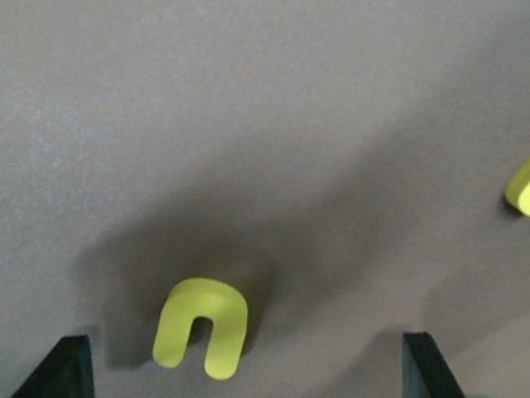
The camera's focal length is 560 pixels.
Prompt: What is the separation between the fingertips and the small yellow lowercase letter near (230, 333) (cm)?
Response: 1.7 cm

